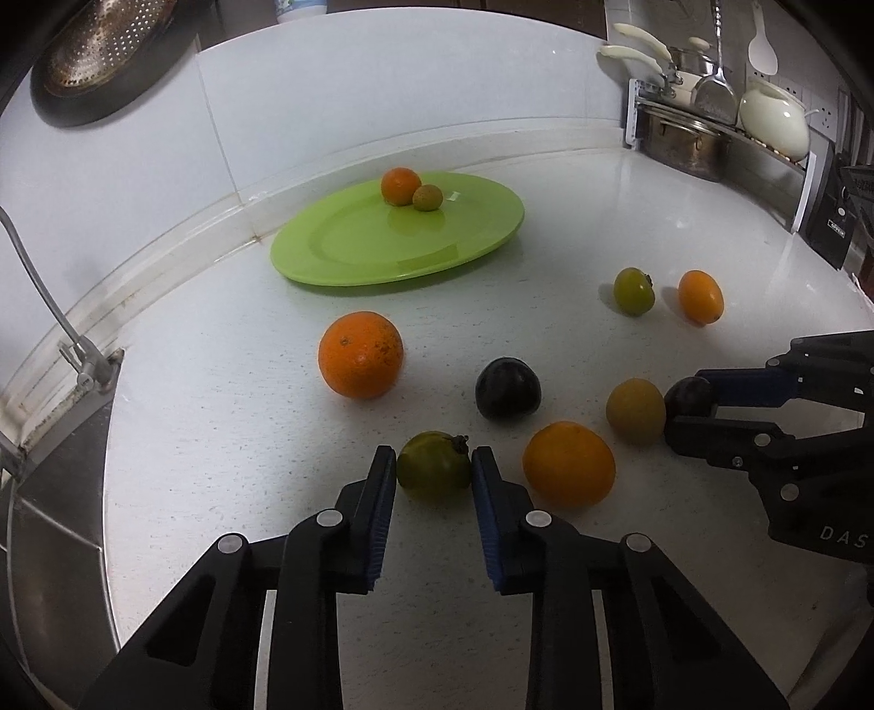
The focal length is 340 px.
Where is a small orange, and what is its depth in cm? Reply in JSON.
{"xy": [362, 348], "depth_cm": 13.9}
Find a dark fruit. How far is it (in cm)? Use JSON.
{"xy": [508, 385], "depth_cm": 13.1}
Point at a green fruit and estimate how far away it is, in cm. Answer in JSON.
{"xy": [632, 287], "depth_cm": 16.5}
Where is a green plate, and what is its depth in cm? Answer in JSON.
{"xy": [350, 237], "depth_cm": 26.7}
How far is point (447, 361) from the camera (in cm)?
17.0
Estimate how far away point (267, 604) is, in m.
0.10
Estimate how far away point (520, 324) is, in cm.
18.2
